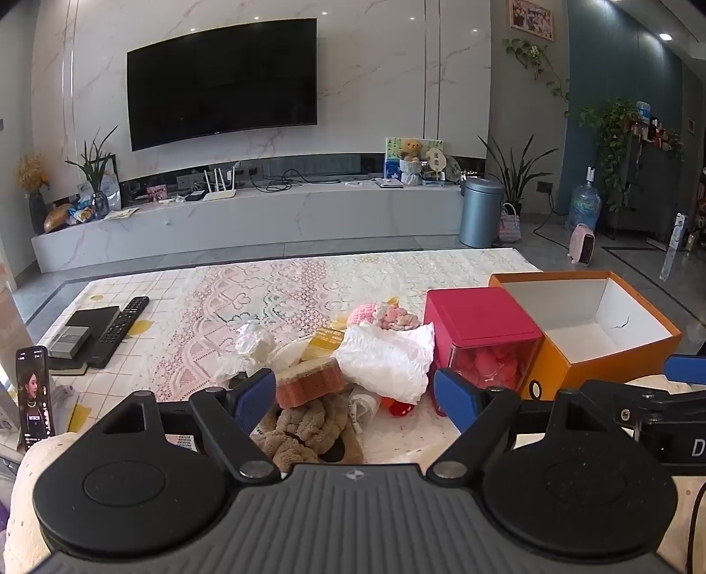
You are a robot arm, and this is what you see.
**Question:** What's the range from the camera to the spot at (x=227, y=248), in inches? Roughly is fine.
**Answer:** Estimated at 74 inches.

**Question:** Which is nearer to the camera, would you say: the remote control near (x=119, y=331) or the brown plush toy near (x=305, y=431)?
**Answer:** It looks like the brown plush toy is nearer.

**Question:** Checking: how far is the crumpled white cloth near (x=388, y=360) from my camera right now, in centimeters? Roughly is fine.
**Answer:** The depth is 40 centimeters.

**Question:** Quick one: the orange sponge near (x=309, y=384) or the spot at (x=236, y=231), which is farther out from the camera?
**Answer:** The spot at (x=236, y=231) is deeper.

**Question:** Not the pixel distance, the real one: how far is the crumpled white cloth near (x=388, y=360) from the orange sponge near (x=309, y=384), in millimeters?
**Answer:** Roughly 117 millimeters.

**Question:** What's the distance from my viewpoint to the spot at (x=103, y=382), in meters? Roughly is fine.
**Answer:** 0.41 meters or so.

